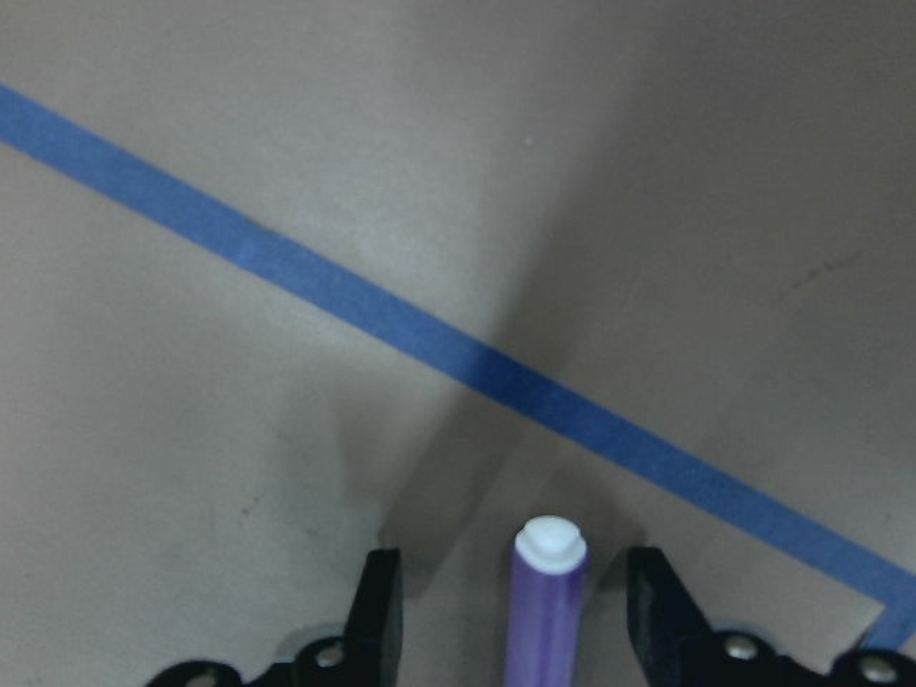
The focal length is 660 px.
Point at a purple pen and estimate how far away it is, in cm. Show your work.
Location: (551, 551)
Edge pixels: (510, 599), (582, 606)
Span in pixels = sqrt((582 - 510)^2 + (606 - 599)^2) = 72 px
Physical span ≈ 1.6 cm
Distance = focal length * physical span / span in pixels = 660 * 1.6 / 72 = 14.7 cm
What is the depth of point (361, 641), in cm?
11.5
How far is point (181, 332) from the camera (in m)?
0.14
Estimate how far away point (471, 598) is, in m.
0.16
